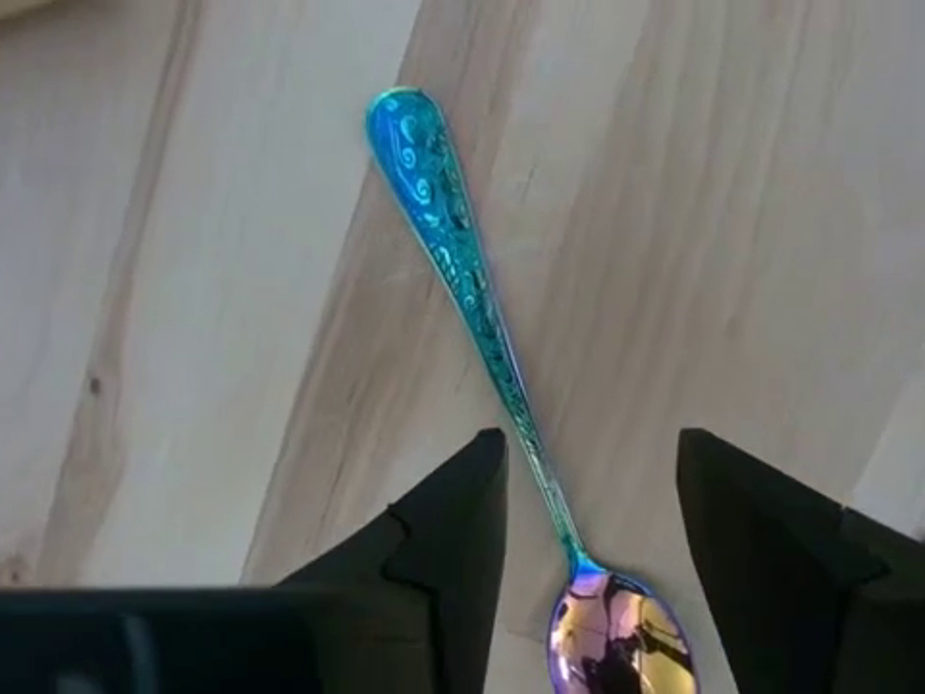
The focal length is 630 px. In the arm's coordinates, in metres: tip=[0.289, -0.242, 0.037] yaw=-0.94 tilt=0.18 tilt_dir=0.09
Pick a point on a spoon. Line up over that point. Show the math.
Spoon: at (476, 322)
Spot straight below the gripper: (566, 399)
Error right in the image ~ -0.021 m
Error up in the image ~ 0.019 m
Image right, in the arm's axes = (cos(yaw), sin(yaw)) = (cos(-0.94), sin(-0.94)) = (0.590, -0.808)
Image up, in the arm's axes = (-sin(yaw), cos(yaw)) = (0.808, 0.590)
Move = error right * image right + error up * image up = -0.021 * (0.590, -0.808) + 0.019 * (0.808, 0.590) = (0.003, 0.028) m
New position = tip + move = (0.289, -0.242) + (0.003, 0.028) = (0.292, -0.214) m
Length of the move = sqrt(0.003**2 + 0.028**2) = 0.028 m
Lined up already (within 0.02 m)? 0.028 >= 0.02, so no
